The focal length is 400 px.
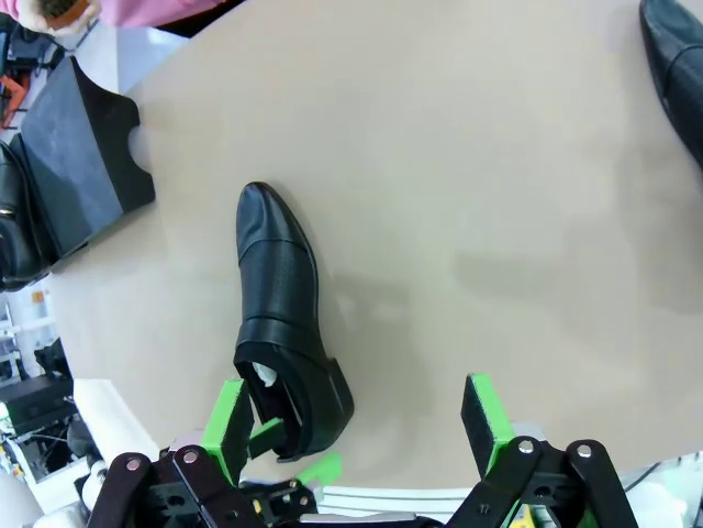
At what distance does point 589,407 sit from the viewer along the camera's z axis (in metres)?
0.307

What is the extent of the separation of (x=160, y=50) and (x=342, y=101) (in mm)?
1821

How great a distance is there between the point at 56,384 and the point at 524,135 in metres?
3.152

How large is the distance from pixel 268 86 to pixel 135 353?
18.11 inches

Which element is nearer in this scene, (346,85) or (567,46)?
(567,46)

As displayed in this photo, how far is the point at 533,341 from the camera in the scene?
0.323 metres

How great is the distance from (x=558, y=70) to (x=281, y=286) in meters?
0.313

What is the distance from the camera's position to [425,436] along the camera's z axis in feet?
1.252

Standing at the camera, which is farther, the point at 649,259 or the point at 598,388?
the point at 598,388

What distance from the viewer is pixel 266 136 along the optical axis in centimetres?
40.5

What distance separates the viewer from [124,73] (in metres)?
1.762

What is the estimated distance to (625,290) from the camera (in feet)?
0.924

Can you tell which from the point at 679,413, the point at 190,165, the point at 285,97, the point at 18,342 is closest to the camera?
the point at 679,413

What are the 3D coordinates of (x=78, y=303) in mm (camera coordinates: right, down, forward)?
(-527, 60, 644)

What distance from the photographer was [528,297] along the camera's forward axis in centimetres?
32.0

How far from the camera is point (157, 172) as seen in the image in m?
0.486

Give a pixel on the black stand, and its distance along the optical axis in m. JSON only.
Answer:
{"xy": [76, 143], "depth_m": 0.431}

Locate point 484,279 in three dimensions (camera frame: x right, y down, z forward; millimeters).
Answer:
(116, 7, 334)
